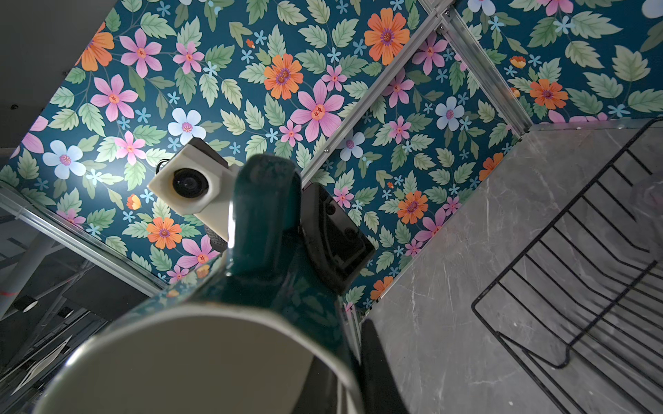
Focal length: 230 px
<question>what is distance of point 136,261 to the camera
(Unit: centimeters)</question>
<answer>About 67.2 cm.</answer>
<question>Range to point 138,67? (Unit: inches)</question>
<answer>Around 21.8 in.</answer>
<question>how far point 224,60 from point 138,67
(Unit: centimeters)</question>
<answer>They're about 20.2 cm apart.</answer>
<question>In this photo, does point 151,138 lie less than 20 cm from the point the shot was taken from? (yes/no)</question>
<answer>No.</answer>
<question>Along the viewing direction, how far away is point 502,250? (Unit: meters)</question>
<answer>Around 0.478 m.</answer>
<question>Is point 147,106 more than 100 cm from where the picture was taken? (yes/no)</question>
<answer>No.</answer>
